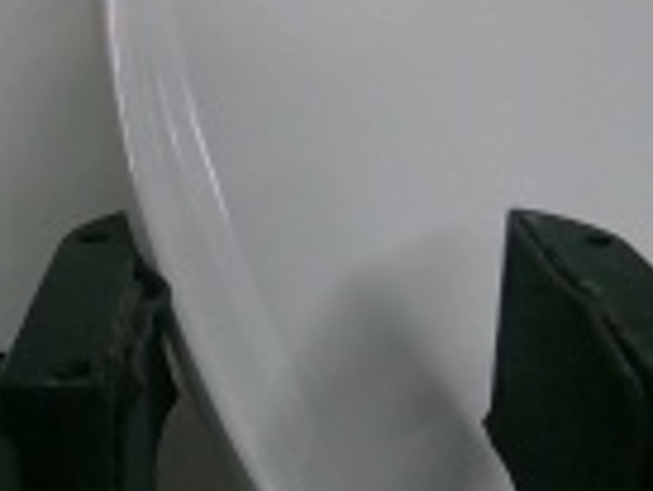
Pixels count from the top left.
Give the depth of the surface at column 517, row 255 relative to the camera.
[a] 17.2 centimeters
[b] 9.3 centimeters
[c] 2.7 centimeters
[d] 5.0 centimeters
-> [b]
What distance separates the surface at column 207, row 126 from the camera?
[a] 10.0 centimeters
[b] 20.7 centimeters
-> [a]
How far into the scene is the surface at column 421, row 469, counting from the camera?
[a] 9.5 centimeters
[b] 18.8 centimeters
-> [a]
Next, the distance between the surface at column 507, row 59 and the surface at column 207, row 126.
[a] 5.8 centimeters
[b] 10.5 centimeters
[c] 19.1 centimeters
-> [a]
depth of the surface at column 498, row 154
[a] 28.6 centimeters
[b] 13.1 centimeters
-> [b]
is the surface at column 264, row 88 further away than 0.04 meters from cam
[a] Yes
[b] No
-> [a]
